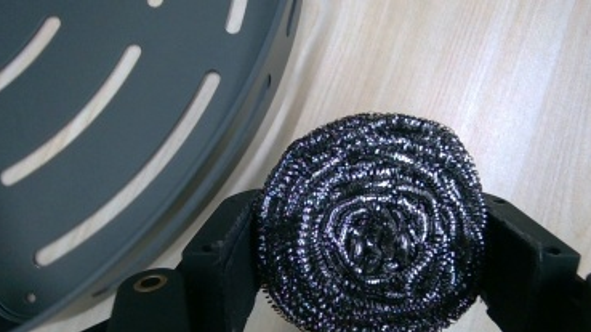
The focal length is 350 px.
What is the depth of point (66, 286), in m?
0.15
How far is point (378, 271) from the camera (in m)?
0.08
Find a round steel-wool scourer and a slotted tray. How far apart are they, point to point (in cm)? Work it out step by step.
Round steel-wool scourer: pixel (370, 210), depth ≈ 7.7 cm
Slotted tray: pixel (135, 82), depth ≈ 16.5 cm
Gap in the image plane ≈ 11.7 cm
Depth gap = 16.5 - 7.7 = 8.8 cm
Total distance = √(gap in the image plane² + depth gap²) = √(11.7² + 8.8²) = 14.6 cm
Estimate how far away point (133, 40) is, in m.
0.17
